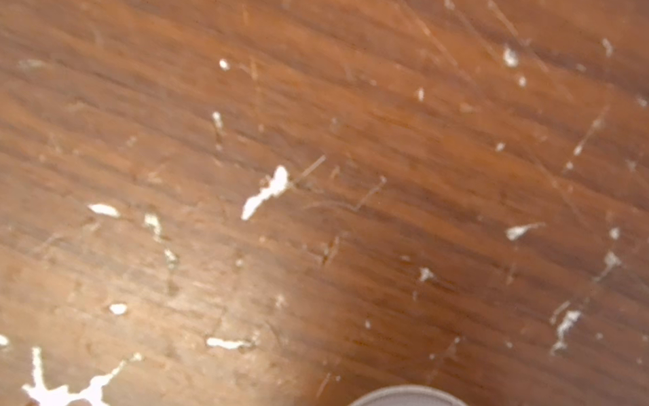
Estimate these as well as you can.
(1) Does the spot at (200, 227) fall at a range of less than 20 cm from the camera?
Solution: yes
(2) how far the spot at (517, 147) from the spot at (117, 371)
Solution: 9.7 cm
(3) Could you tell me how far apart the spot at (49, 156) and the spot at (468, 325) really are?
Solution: 9.2 cm
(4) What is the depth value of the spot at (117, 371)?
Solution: 10.5 cm
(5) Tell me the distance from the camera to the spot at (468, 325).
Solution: 9.4 cm
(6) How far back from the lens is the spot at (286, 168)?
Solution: 9.5 cm
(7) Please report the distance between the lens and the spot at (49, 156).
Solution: 10.1 cm
